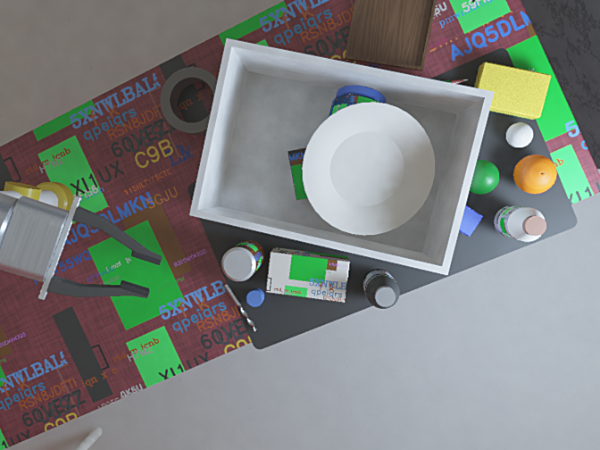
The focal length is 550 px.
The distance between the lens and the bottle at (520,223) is 858 millimeters.
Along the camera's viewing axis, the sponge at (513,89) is 907 millimeters out.
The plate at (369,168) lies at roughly 836 millimeters from the camera.
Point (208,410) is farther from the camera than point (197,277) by 730 millimeters.
